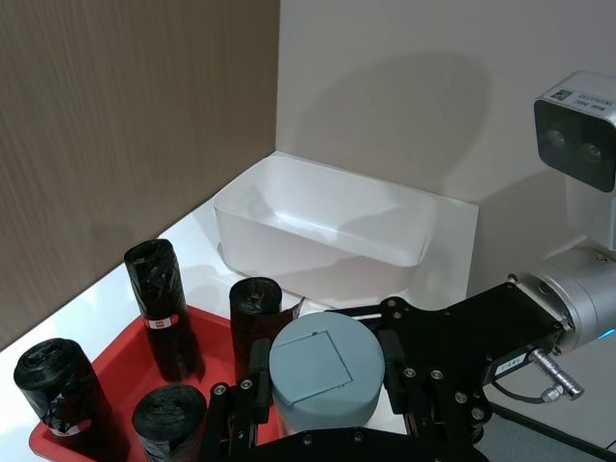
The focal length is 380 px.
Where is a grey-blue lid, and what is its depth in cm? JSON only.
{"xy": [325, 356], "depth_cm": 16.6}
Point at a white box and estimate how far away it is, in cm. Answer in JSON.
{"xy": [339, 236], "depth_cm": 67.4}
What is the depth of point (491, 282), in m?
0.884
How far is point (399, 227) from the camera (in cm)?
62.9
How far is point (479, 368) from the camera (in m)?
0.202
